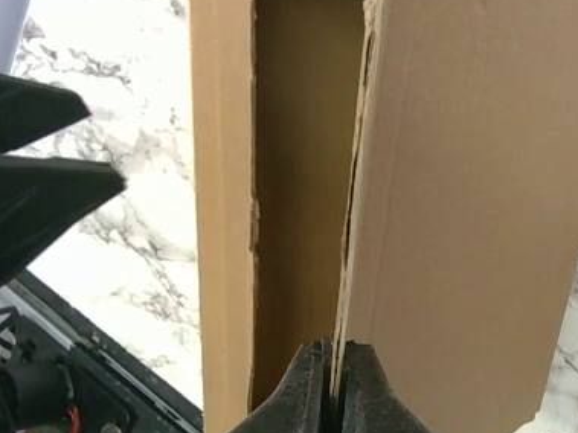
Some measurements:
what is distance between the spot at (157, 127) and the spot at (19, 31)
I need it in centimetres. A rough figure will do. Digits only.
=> 29
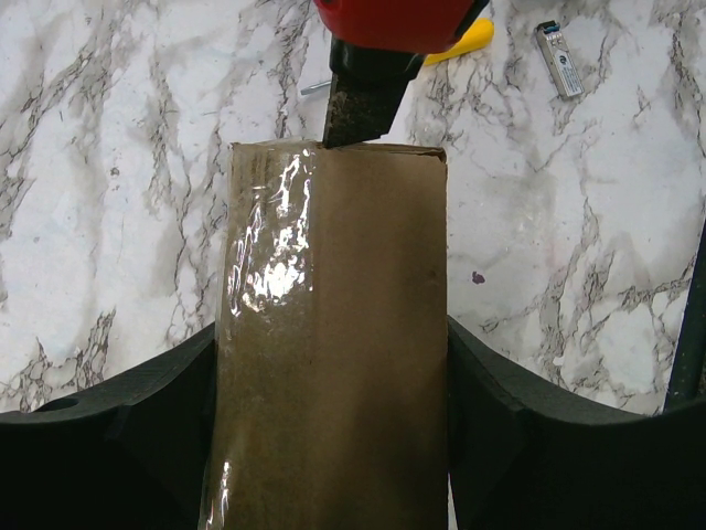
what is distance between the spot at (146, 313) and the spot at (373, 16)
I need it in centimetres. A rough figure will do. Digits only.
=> 28
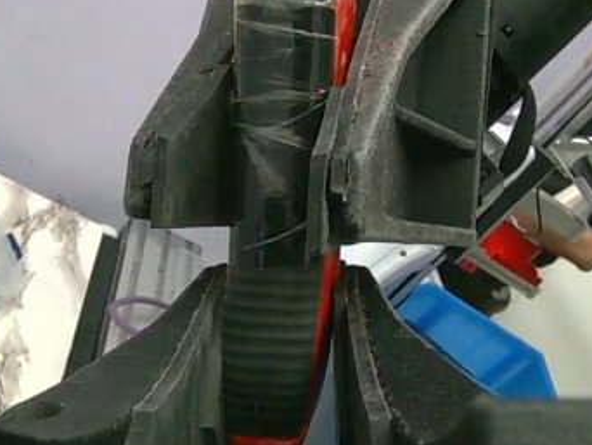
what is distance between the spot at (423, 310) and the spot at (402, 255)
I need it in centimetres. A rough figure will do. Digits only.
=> 38
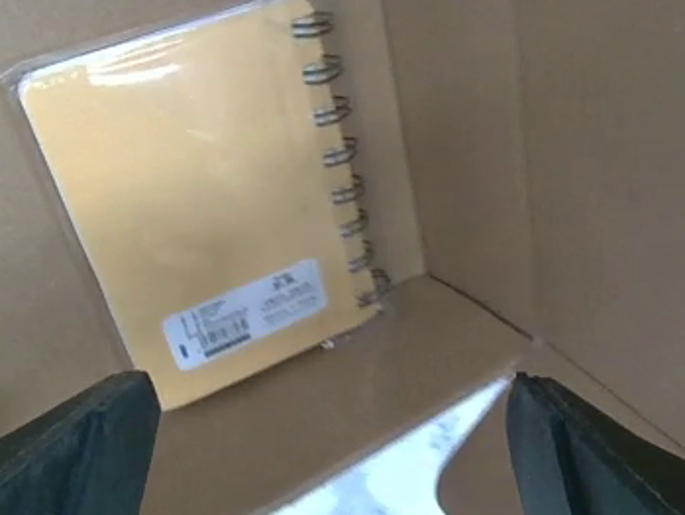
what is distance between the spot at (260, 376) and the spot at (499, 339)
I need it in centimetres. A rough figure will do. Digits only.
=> 8
